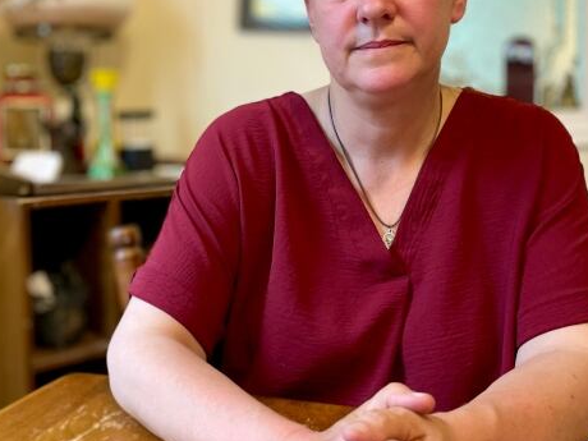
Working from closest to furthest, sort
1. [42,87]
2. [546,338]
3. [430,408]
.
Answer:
[430,408] → [546,338] → [42,87]

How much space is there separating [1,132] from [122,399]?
134 cm

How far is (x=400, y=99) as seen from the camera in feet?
3.56

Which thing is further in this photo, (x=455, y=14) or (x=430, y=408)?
(x=455, y=14)

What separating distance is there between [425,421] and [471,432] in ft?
0.18

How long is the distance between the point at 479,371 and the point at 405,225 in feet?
0.68

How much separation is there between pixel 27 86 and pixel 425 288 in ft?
4.70

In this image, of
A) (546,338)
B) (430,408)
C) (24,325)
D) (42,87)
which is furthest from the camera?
(42,87)

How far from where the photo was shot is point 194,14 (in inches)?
93.7

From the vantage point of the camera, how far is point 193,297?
1.04 metres

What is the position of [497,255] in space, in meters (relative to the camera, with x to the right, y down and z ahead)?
(0.26, 0.04, 1.09)

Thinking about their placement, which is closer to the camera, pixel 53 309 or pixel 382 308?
pixel 382 308

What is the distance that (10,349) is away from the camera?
76.6 inches

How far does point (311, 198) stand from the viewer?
1.11 metres

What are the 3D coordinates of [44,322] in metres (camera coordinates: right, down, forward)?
(-0.60, 0.25, 1.99)

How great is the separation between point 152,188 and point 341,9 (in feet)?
3.66

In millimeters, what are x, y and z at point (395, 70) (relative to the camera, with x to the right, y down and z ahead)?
(123, -182, 1025)

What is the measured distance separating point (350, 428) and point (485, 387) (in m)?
0.43

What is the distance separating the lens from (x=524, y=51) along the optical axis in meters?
2.22

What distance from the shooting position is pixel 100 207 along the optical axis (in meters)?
2.02

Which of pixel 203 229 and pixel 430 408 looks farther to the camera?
pixel 203 229

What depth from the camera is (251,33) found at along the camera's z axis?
234 cm

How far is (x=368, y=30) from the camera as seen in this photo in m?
1.02
